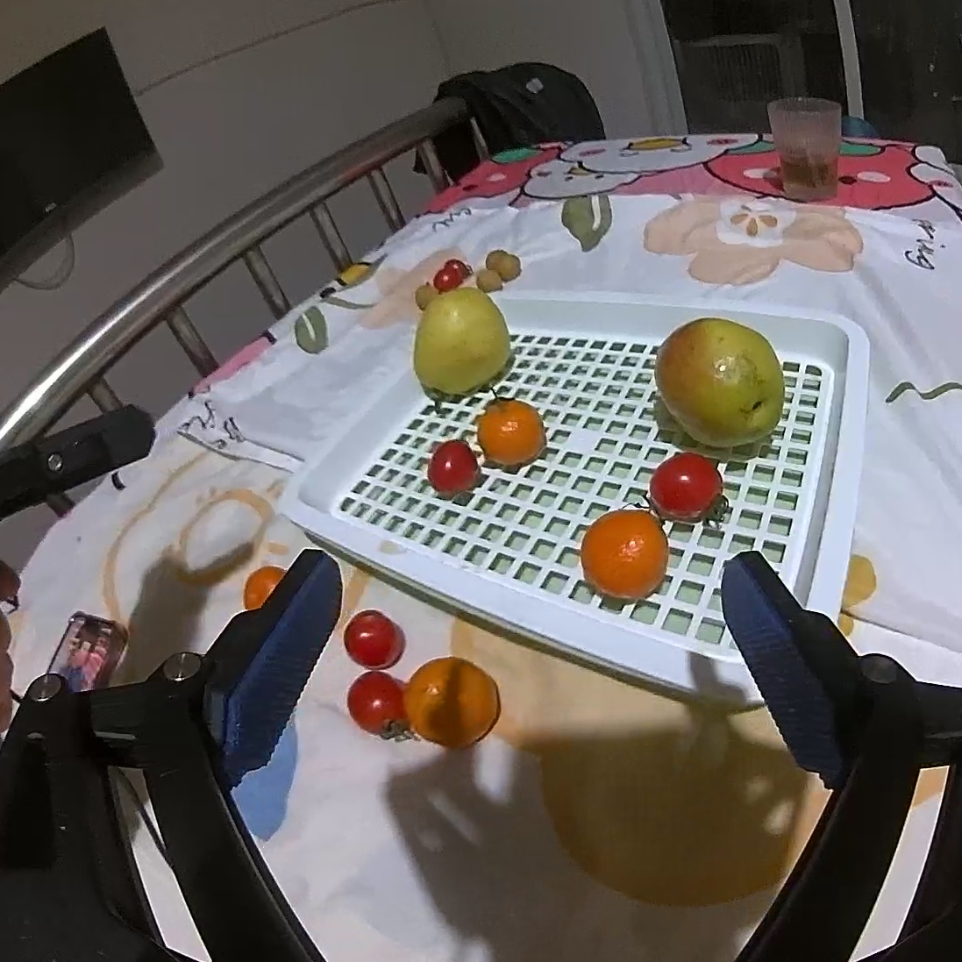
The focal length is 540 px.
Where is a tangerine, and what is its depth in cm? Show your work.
Position in the image: (624, 550)
Endpoints: (624, 509), (624, 598)
Apparent size = 598 - 509 = 89 px
Actual size ≈ 3.8 cm
Distance = focal length * actual size / apparent size = 540 * 3.8 / 89 = 23.1 cm
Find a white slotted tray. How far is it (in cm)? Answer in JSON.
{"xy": [497, 550], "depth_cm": 26.9}
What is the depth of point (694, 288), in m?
0.43
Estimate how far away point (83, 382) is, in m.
0.48
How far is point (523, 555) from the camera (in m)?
0.26
